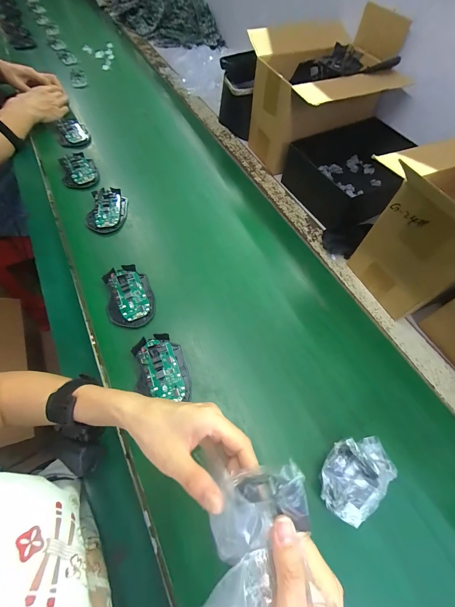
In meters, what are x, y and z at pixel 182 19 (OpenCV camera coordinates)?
(-0.176, -1.116, 1.023)

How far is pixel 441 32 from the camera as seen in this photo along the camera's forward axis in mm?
563

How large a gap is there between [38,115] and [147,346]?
793mm

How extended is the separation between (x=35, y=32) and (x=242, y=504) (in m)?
2.159

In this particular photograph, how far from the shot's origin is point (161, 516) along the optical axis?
0.362m

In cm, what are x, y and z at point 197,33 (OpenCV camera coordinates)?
(-11.8, -108.1, 104.3)

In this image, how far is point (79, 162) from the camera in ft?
2.105

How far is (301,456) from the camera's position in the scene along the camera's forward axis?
13.99 inches

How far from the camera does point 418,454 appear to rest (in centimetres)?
34.7

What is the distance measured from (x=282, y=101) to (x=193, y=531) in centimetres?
72.5

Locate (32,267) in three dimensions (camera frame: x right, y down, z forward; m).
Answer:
(-0.787, -0.146, 1.050)

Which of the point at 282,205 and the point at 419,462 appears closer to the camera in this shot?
the point at 419,462

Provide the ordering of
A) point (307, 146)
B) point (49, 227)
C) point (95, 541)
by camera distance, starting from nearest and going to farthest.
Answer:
point (95, 541), point (307, 146), point (49, 227)

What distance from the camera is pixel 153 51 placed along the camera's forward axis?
0.971m

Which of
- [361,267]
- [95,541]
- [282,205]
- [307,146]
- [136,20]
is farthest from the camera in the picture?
[136,20]

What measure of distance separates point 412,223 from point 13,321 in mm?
1222

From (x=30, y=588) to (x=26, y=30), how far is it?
7.135ft

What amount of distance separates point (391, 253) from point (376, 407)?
0.225 metres

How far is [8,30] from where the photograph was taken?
1.375m

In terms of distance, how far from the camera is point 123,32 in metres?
1.207

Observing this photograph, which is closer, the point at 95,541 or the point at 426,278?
the point at 95,541

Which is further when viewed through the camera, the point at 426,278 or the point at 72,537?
the point at 426,278

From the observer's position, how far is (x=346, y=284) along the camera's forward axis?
0.457 meters
